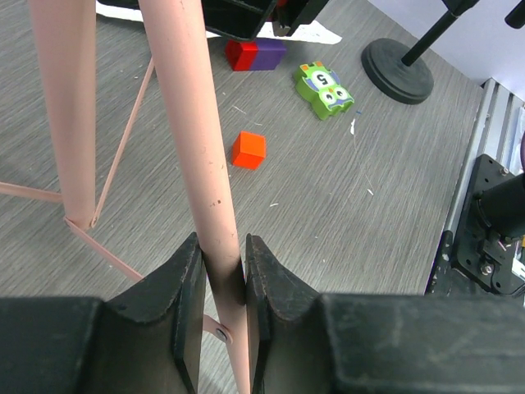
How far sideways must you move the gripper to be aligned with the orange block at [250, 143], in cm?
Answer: Right 2.2cm.
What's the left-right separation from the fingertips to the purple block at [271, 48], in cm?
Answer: Right 5.0cm.
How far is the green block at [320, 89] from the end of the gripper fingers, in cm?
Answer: 32.1cm.
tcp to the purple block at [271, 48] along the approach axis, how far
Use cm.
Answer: 30.0cm.
